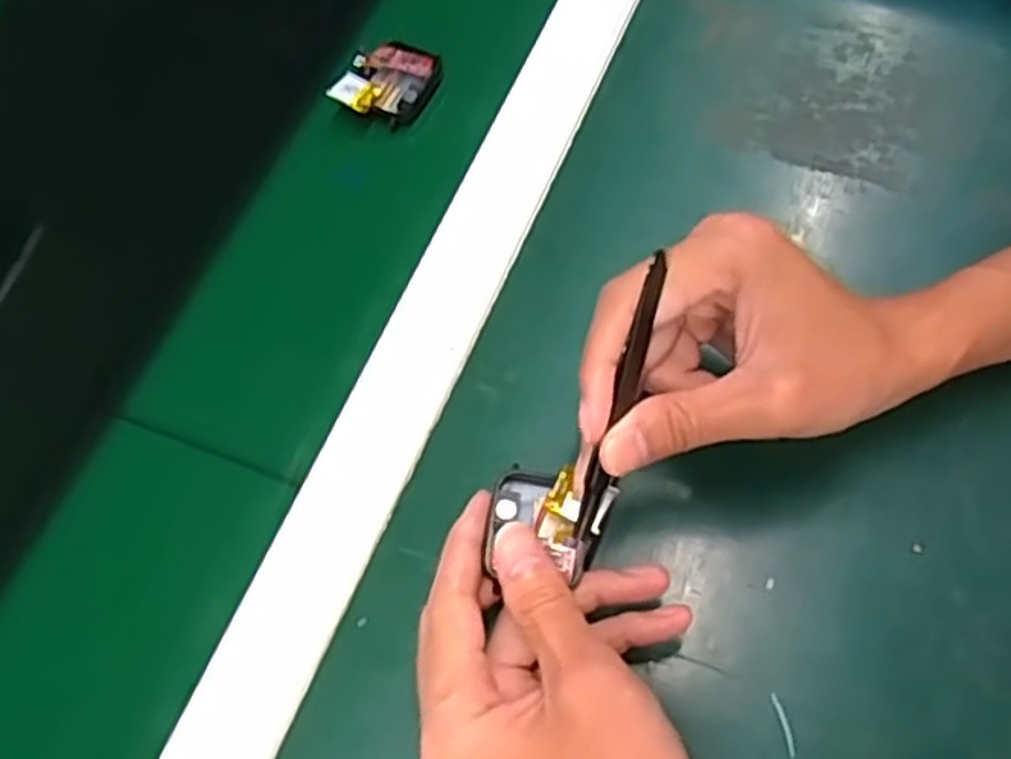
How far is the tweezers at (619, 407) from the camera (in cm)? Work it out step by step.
Opposite edges: (667, 256), (582, 568)
True size across the view ~ 11.3 cm
Apparent size = sqrt((667 - 582)**2 + (568 - 256)**2) = 323 px
Focal length ~ 900 px
Depth = focal length * true size / apparent size = 900 * 11.3 / 323 = 31.5 cm
